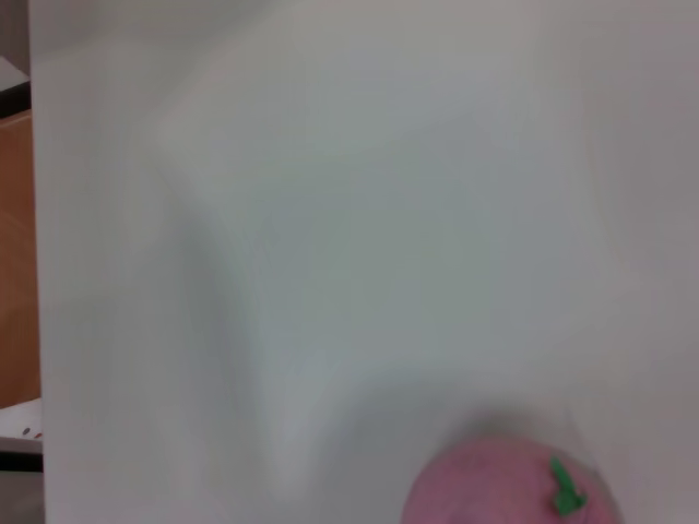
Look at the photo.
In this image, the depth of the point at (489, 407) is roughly 8.0 in.
